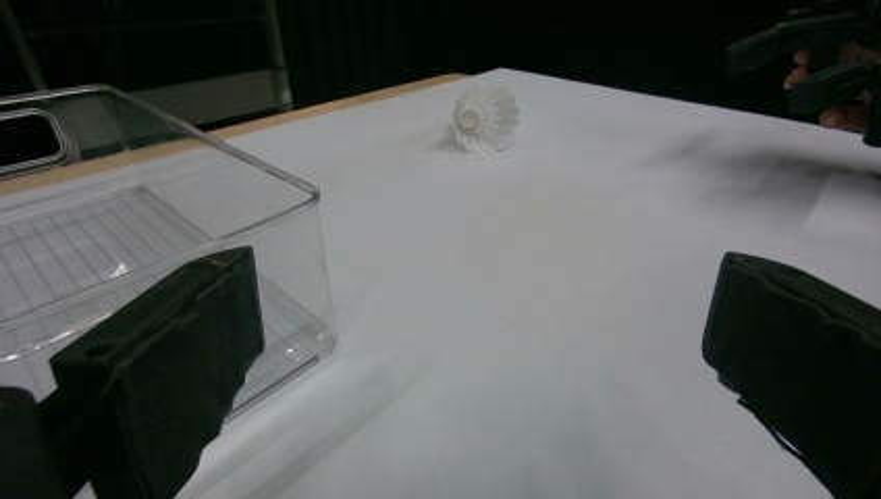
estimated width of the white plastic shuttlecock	6.0 cm.
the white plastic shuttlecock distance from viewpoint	41.8 cm.
